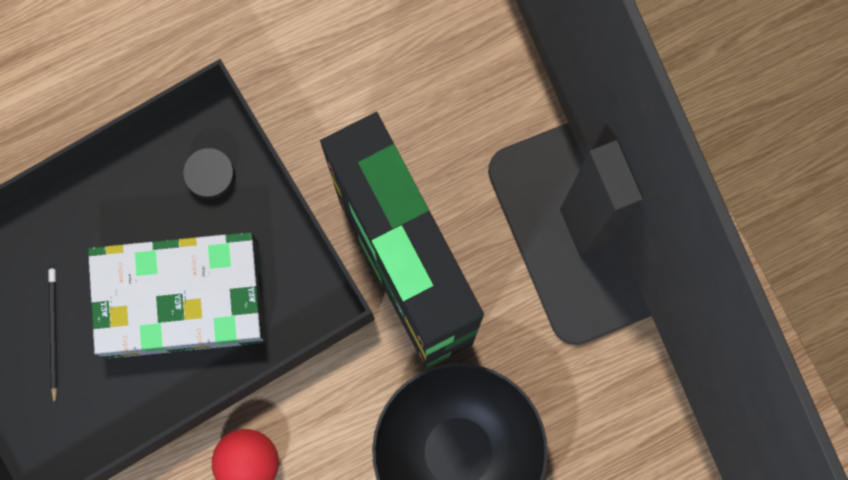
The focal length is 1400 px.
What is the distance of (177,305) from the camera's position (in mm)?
1388

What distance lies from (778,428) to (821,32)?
1.529m

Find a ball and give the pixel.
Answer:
(245, 457)

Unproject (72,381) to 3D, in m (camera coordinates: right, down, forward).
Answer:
(-0.359, 0.145, 1.435)

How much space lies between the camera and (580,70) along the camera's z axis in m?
1.232

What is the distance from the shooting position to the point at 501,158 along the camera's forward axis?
1465 mm

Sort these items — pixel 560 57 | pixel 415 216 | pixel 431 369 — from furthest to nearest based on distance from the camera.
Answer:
1. pixel 431 369
2. pixel 560 57
3. pixel 415 216

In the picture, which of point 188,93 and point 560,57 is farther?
point 188,93

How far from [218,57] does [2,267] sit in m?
0.314

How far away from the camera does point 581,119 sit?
1309mm

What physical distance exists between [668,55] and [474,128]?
40.59 inches

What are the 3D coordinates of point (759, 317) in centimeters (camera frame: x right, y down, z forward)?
(23.4, 5.4, 98.0)

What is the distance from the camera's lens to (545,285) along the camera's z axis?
144.4 cm

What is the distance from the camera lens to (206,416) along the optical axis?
1.399 meters

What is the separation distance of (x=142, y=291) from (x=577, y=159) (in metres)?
0.465

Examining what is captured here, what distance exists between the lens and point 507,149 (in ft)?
4.813

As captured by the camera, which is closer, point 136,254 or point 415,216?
point 415,216

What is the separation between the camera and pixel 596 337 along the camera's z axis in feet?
4.713
